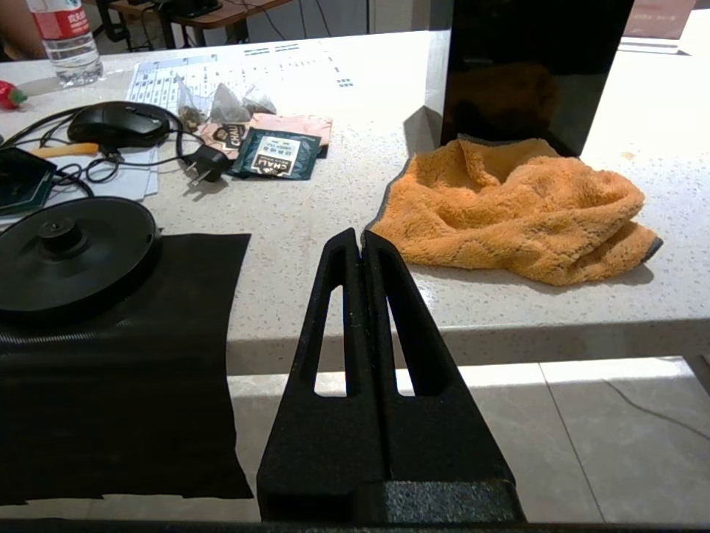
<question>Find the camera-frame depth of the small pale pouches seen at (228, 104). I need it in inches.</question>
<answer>20.2 in</answer>
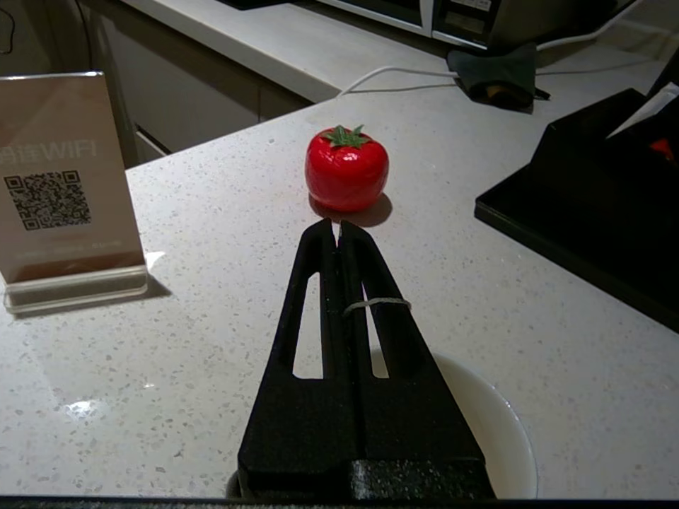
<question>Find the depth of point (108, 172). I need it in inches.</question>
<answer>11.3 in</answer>
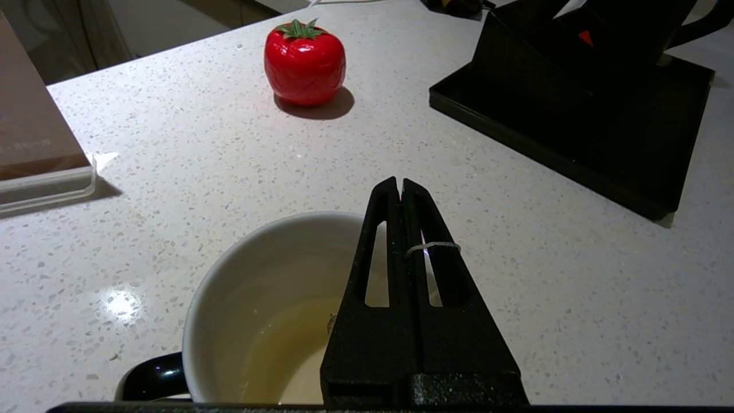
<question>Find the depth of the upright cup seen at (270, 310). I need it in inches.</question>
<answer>5.9 in</answer>
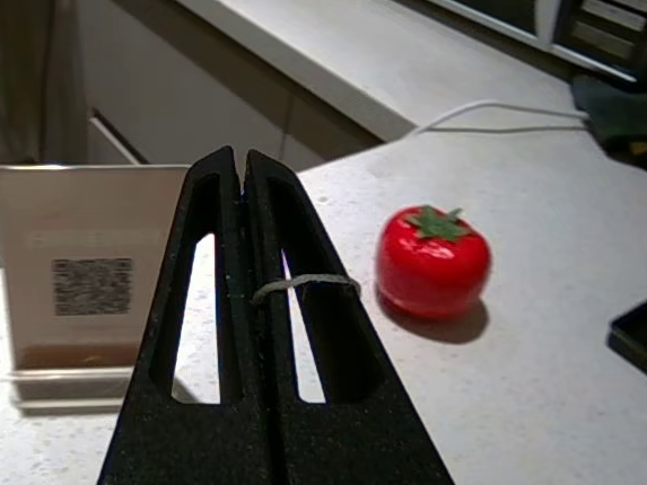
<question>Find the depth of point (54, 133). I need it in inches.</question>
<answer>63.6 in</answer>
